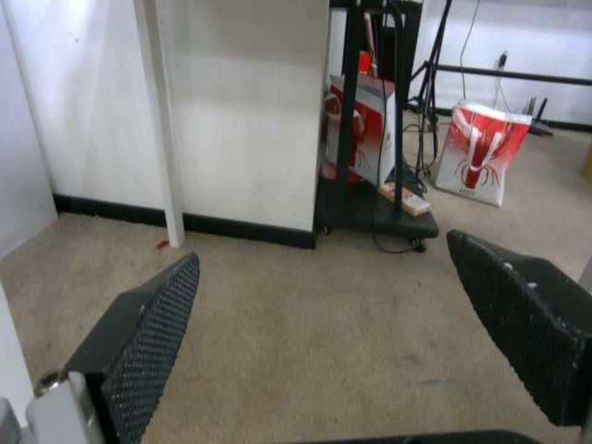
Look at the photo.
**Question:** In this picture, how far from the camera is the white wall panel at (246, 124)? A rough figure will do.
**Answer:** Looks like 35in.

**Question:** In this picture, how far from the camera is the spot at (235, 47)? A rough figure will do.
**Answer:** Looks like 32in.

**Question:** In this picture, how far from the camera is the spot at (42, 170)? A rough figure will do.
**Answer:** Looks like 37in.

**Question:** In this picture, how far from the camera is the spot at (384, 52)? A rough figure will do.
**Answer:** Looks like 101in.

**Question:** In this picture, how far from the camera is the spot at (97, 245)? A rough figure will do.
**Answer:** Looks like 37in.

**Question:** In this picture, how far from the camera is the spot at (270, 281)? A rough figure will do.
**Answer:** Looks like 34in.

